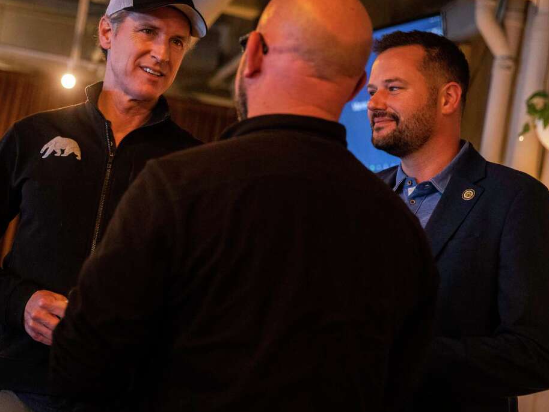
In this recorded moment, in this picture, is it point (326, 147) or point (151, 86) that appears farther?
point (151, 86)

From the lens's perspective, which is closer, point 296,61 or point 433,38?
point 296,61

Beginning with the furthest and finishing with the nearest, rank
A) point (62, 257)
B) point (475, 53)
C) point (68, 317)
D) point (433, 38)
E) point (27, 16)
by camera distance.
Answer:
point (27, 16), point (475, 53), point (433, 38), point (62, 257), point (68, 317)

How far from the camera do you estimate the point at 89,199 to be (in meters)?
1.69

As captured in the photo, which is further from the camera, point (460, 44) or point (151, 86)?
point (460, 44)

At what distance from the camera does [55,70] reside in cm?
877

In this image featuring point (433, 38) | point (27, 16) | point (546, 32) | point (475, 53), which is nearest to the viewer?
point (433, 38)

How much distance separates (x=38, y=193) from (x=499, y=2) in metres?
4.20

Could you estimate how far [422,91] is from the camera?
199cm

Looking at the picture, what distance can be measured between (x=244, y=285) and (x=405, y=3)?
5.78m

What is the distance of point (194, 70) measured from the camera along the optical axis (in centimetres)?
914

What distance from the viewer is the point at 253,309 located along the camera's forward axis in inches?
40.9

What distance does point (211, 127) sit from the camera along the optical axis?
8399mm

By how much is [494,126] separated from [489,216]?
3360 mm

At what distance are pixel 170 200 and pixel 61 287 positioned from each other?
2.30ft

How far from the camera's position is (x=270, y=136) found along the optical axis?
43.1 inches

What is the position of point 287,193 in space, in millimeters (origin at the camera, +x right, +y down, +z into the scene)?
(18, -16, 1055)

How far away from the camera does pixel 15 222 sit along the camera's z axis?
22.3ft

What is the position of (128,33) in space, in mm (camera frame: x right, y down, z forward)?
(-352, -418, 1854)

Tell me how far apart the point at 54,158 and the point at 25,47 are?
743 centimetres

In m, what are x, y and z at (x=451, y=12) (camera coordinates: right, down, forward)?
(1.35, -1.48, 5.89)

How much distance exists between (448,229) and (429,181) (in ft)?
0.70

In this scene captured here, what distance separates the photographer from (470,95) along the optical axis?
570 cm
